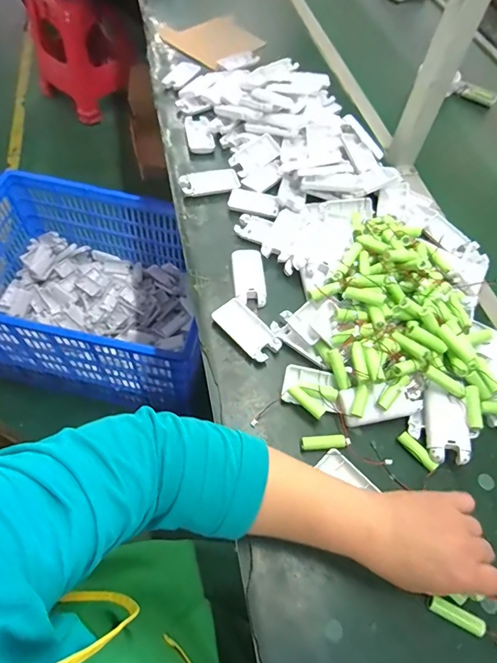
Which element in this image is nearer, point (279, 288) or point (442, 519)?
point (442, 519)

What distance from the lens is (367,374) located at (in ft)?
1.509

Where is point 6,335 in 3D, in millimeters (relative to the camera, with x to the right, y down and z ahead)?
(-620, 11, 1049)

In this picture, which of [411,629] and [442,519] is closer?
[442,519]

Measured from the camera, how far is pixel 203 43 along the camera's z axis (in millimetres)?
1016

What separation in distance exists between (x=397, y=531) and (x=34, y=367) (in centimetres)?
112.7

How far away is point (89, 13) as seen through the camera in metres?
1.707

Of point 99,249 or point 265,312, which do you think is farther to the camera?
point 99,249

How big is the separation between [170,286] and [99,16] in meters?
1.293

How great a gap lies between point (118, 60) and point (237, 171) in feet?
5.379

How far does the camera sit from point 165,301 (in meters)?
1.335

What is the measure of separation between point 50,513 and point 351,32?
1.952 metres

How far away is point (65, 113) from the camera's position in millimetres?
2012

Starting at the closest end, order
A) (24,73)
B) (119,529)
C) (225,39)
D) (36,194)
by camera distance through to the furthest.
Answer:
(119,529)
(225,39)
(36,194)
(24,73)

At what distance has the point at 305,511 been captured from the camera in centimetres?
34.1

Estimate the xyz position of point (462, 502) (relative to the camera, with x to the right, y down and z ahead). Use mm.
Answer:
(196, 157, 374)

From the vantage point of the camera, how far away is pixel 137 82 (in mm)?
1522

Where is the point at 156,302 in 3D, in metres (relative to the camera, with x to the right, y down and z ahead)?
(-0.299, -0.096, 1.333)

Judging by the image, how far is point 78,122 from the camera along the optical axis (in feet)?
6.568

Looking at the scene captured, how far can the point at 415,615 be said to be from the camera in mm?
398

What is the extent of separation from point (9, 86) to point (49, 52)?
295mm

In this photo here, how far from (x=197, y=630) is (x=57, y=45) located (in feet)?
8.087

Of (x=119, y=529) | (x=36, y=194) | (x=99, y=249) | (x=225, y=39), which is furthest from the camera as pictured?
(x=99, y=249)
